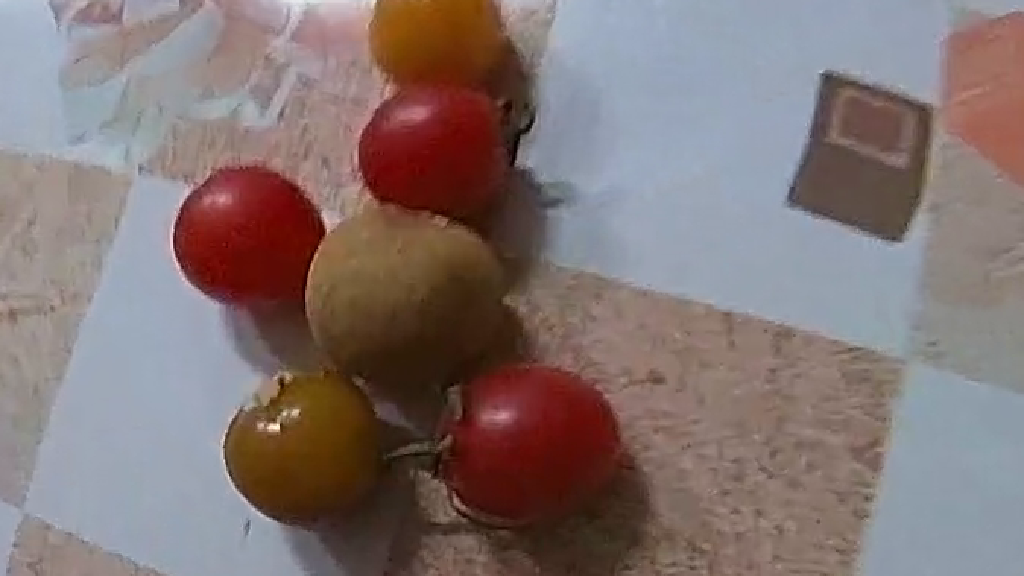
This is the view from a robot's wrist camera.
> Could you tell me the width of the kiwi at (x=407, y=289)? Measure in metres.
0.026m
